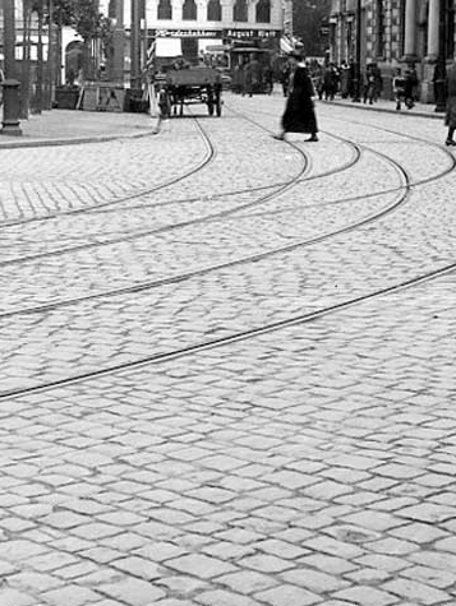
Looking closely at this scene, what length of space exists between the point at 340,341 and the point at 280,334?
38 centimetres

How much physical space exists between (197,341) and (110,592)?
4.00m

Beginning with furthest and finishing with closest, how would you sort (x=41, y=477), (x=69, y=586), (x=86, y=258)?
(x=86, y=258) → (x=41, y=477) → (x=69, y=586)

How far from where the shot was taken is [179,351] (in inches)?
321

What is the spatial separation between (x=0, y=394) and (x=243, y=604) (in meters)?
2.95

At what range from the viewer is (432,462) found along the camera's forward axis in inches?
230

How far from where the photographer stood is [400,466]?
19.0 feet

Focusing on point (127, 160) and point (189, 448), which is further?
point (127, 160)

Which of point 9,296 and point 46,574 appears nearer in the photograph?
point 46,574

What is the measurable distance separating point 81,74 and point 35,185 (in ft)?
104

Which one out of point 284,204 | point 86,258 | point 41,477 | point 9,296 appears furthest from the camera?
point 284,204

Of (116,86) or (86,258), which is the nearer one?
(86,258)

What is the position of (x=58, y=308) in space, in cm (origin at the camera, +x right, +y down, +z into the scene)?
(-102, 3, 956)

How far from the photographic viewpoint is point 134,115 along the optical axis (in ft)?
134

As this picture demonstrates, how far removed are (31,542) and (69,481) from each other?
0.70 meters

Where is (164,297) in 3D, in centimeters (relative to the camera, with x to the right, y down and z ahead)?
(-40, -3, 1000)

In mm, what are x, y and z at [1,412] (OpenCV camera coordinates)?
(-950, 460, 6756)

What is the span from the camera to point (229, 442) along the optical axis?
6.18 metres

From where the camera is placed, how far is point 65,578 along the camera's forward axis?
461 centimetres

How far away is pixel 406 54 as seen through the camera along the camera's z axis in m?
61.6

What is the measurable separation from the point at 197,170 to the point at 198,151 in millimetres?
4485

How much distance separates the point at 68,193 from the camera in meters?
17.5

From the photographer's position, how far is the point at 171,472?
575 centimetres
